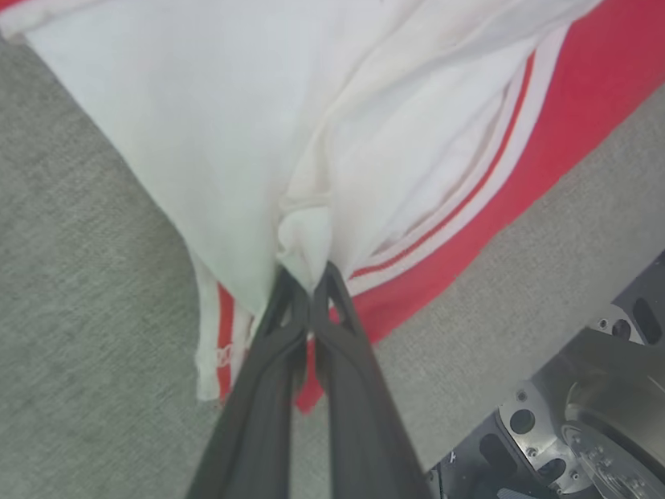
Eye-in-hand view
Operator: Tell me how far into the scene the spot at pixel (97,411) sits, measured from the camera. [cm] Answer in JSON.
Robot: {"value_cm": 11.9}
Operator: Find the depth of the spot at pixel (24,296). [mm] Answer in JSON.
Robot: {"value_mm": 109}
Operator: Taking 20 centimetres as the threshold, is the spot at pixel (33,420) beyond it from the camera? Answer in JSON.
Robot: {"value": false}
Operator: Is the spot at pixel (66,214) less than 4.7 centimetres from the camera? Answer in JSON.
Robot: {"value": false}
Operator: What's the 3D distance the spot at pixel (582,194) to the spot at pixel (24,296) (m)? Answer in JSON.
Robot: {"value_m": 0.194}
